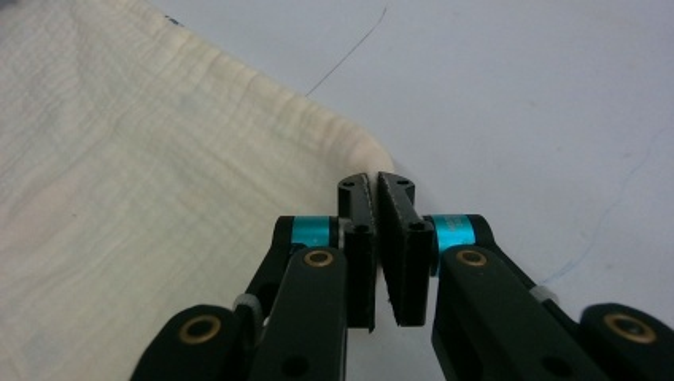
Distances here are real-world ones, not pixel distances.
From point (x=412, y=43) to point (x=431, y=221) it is 12 cm.
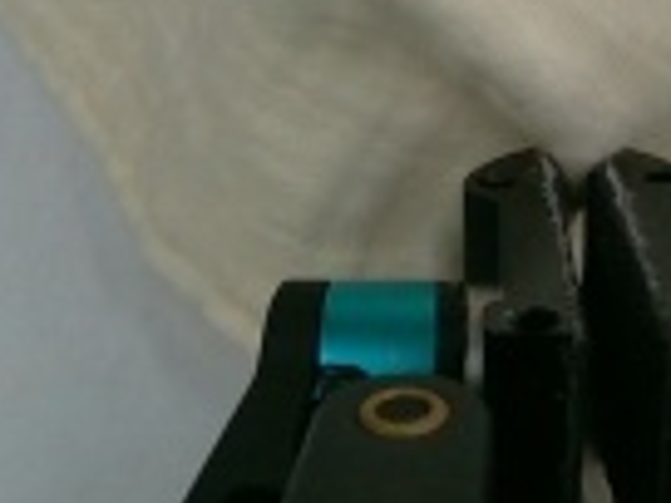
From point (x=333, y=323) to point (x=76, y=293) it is 5 cm.
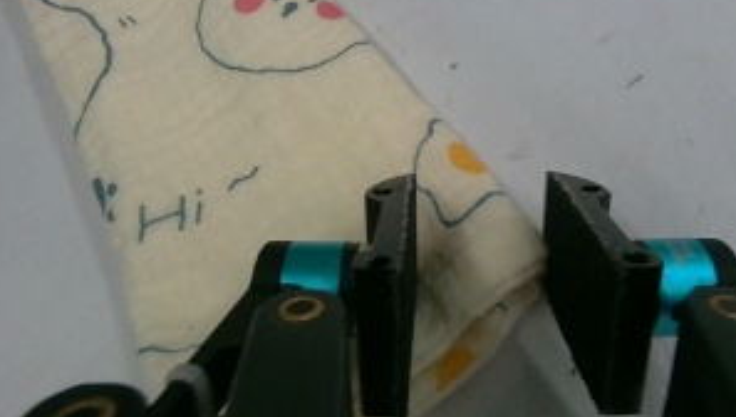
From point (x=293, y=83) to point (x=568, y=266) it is 7 cm.
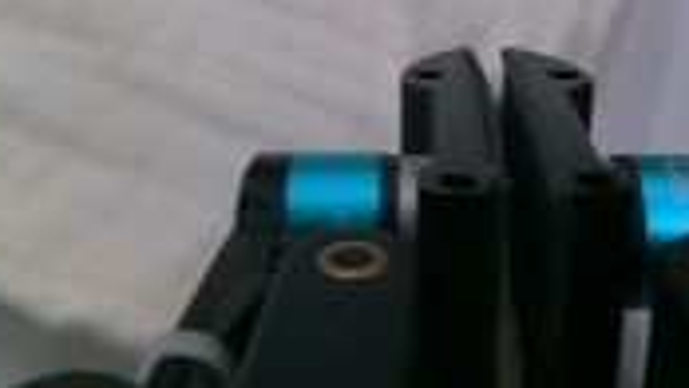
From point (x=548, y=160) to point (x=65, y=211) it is 6 cm.
